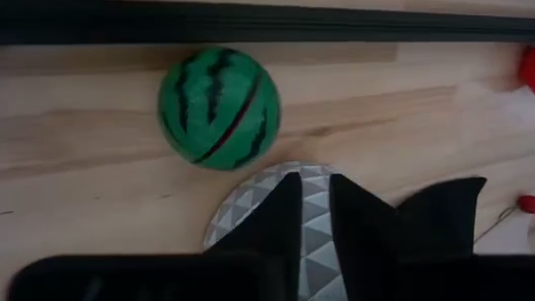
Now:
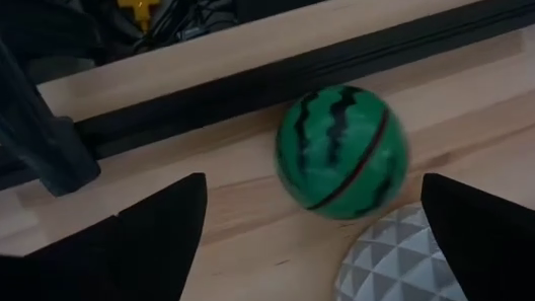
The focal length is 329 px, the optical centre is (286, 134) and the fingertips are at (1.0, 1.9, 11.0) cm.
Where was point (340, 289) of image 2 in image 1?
[218, 224]
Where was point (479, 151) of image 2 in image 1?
[346, 132]
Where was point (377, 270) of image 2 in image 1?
[256, 207]
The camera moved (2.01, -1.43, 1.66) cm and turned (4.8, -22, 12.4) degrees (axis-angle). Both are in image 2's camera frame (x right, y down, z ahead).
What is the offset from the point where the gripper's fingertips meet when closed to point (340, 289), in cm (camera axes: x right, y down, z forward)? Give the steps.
In image 1: (218, 224)
Lens distortion: small
With the camera's turn undone = (218, 224) rotated by (-4.8, 22, -12.4) degrees = (370, 254)
Shift in y = 254 - 289 = -35 px
Pixels from centre = 254 - 134 = 120 px
Depth = (focal length * move down - pixels from centre * move ahead) / shift = (329 * (-1.43) - 120 * 1.66) / (-35) = (-470.47 - 199.2) / (-35) = -669.67 / (-35) = 19.1 cm
Right of the camera = (x - centre x) * depth / focal length = (340 - 286) * 19.1 / 329 = 3.1 cm
Down from the camera = (y - centre y) * depth / focal length = (289 - 134) * 19.1 / 329 = 9.0 cm
From the fingertips = (right, down, depth) - fingertips = (3.1, 9.0, 19.1) - (1.0, 1.9, 11.0) = (2.1, 7.1, 8.1) cm
Between the fingers? no
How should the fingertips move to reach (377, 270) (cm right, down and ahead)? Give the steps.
In image 1: (256, 207)
Lens distortion: small
With the camera's turn undone = (256, 207) rotated by (-4.8, 22, -12.4) degrees = (406, 232)
Shift in y = 232 - 270 = -38 px
Pixels from centre = 232 - 134 = 98 px
Depth = (focal length * move down - pixels from centre * move ahead) / shift = (329 * (-1.43) - 98 * 1.66) / (-38) = (-470.47 - 162.68) / (-38) = -633.15 / (-38) = 16.7 cm
Right of the camera = (x - centre x) * depth / focal length = (377 - 286) * 16.7 / 329 = 4.6 cm
Down from the camera = (y - centre y) * depth / focal length = (270 - 134) * 16.7 / 329 = 6.9 cm
From the fingertips = (right, down, depth) - fingertips = (4.6, 6.9, 16.7) - (1.0, 1.9, 11.0) = (3.6, 5.0, 5.7) cm
Between the fingers? no
